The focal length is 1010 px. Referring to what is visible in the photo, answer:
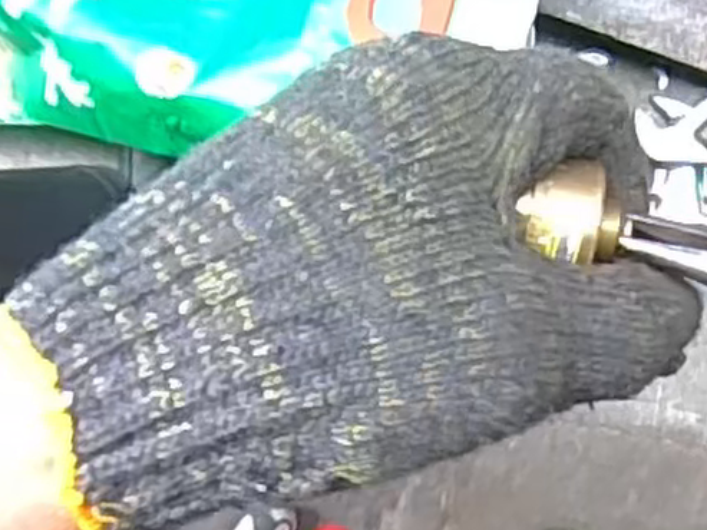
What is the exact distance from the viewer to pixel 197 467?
17.5 centimetres

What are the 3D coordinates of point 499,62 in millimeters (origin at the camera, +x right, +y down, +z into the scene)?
(29, -40, 194)

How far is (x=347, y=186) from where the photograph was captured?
17.6cm

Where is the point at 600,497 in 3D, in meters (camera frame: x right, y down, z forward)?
(0.170, 0.160, 0.692)

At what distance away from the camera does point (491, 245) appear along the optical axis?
18.2 cm

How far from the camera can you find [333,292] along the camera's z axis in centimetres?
17.2

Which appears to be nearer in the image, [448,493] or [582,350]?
[582,350]

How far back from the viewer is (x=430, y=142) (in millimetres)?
180

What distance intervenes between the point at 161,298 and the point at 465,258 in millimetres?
51

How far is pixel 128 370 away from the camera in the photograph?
17.4 centimetres

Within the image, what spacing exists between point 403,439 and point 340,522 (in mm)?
569

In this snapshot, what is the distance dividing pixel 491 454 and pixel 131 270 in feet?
1.819

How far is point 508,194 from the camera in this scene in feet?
0.623

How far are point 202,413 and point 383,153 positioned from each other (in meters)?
0.052

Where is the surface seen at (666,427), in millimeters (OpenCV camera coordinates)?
(218, 115, 693)

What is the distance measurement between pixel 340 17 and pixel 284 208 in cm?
32.7

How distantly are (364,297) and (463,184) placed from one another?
0.028 meters

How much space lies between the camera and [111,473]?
17.2cm

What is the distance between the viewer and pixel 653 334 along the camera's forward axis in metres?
0.197

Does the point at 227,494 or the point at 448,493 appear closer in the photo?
the point at 227,494
